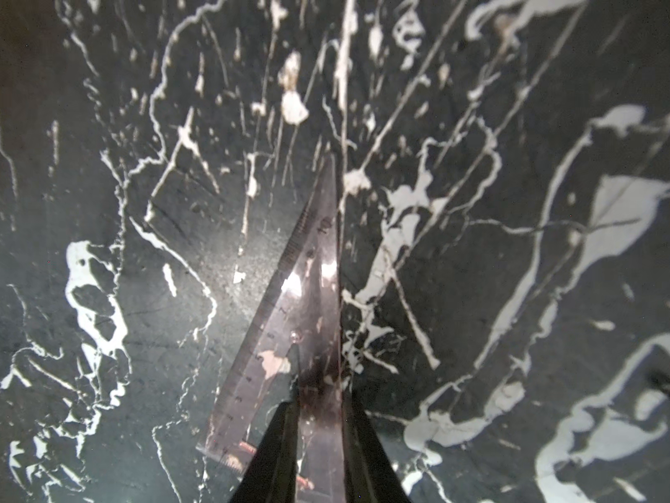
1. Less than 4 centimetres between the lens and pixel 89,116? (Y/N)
N
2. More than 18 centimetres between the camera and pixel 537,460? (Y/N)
N
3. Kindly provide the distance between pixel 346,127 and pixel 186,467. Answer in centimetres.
13.4 centimetres
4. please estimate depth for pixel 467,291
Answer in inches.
2.9 inches
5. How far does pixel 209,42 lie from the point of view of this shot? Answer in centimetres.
6.5 centimetres
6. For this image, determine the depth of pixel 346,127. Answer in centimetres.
6.7 centimetres
